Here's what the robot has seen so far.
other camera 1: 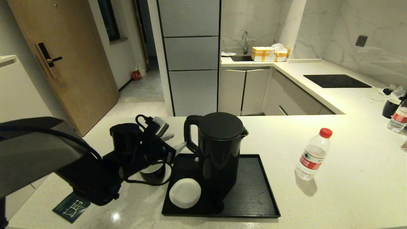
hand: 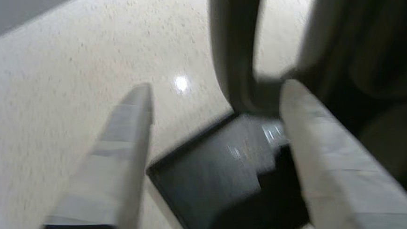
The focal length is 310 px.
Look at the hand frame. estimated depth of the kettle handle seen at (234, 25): 12.0 cm.
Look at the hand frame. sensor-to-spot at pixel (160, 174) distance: 27.9 cm.
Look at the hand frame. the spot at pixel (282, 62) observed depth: 35.1 cm.
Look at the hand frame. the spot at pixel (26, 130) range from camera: 33.9 cm.
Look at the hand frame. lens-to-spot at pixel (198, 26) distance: 39.9 cm.
